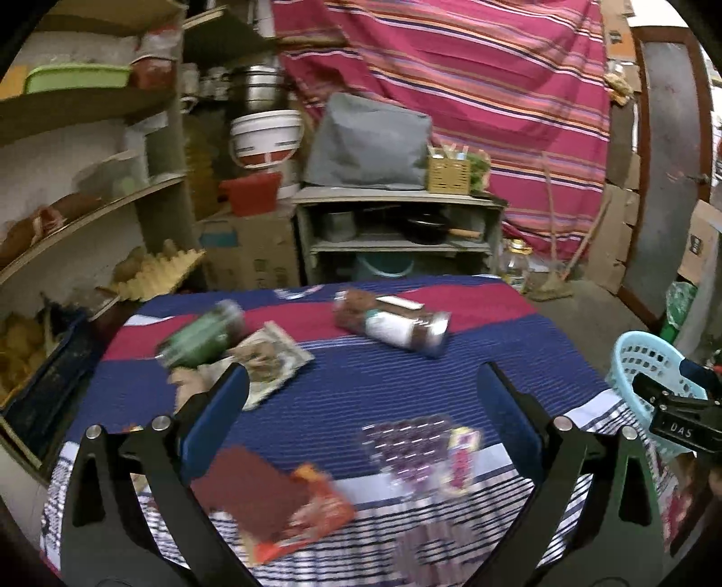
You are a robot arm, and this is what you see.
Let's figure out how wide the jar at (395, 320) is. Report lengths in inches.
2.3 in
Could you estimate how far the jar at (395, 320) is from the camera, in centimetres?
33.1 cm
